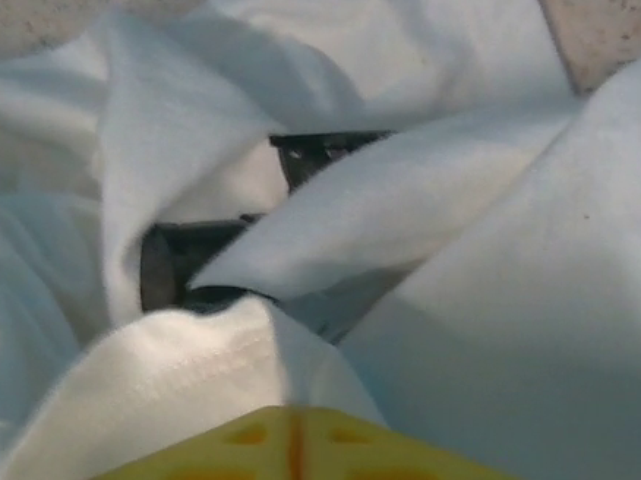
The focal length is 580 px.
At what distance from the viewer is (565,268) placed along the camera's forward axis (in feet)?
0.333

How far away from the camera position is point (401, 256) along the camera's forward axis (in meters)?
0.119

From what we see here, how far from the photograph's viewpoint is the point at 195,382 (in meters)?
0.102

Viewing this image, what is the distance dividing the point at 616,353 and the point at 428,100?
3.88 inches

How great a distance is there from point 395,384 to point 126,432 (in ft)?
0.168

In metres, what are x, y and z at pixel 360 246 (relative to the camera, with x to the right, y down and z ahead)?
(0.008, 0.001, 0.117)

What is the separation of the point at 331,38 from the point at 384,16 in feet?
0.059

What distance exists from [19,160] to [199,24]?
79 millimetres

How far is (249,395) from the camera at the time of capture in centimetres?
9.8

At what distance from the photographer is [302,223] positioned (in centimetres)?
11.8

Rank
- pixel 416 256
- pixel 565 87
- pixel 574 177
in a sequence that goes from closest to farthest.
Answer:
pixel 574 177 → pixel 416 256 → pixel 565 87

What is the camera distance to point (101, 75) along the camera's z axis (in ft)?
0.612

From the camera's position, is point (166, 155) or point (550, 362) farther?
point (166, 155)

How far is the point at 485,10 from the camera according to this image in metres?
0.174

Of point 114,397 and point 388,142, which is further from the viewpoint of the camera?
point 388,142

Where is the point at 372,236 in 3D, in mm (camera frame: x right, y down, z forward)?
(10, -1, 117)

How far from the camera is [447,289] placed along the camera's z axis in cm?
11.0

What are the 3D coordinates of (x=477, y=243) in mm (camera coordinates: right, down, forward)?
(29, 1, 107)

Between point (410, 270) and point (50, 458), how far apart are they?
0.079 m

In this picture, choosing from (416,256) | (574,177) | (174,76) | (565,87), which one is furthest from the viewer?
(565,87)

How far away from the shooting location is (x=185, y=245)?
13.6cm

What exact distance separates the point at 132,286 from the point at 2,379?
0.036 meters

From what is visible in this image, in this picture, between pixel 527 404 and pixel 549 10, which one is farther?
pixel 549 10
